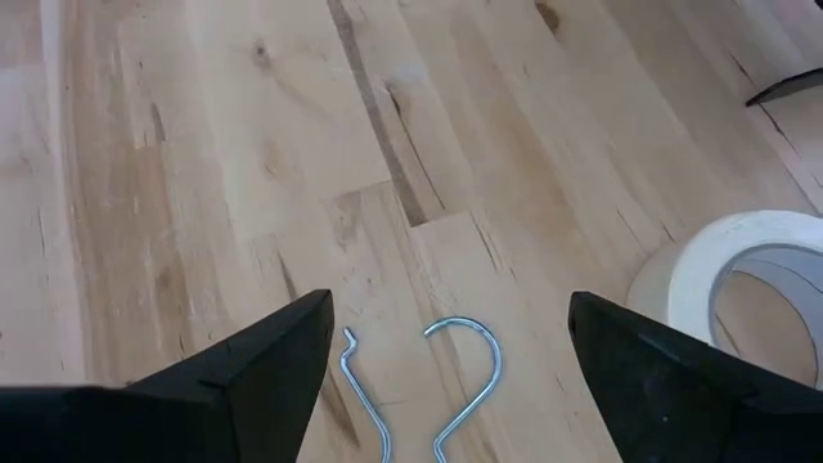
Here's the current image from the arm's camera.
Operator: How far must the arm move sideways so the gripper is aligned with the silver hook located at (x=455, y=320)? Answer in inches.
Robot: right: 0.4
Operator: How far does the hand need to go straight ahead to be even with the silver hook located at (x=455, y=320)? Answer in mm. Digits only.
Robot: 83
